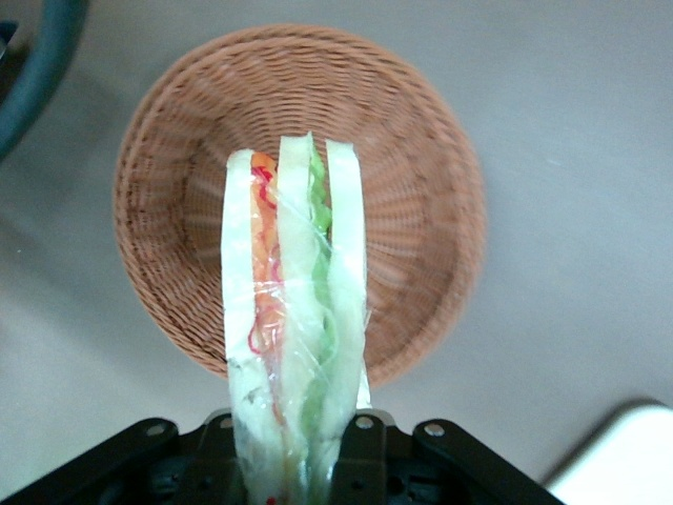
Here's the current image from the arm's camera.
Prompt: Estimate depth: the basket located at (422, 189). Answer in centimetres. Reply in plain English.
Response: The basket located at (422, 189) appears at a camera distance of 33.3 cm.

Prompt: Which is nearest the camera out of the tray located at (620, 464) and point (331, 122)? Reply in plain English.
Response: Looking at the tray located at (620, 464) and point (331, 122), the camera sits closer to point (331, 122).

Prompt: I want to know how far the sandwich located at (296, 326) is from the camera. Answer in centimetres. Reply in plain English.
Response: Seen from the camera, the sandwich located at (296, 326) lies at a depth of 10.5 cm.

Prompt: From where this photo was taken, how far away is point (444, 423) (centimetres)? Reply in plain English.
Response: The camera is separated from point (444, 423) by 11.2 cm.

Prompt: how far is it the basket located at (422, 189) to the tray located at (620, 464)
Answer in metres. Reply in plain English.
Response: The estimated distance from the tray located at (620, 464) to the basket located at (422, 189) is 0.323 m.

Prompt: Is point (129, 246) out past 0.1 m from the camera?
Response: yes

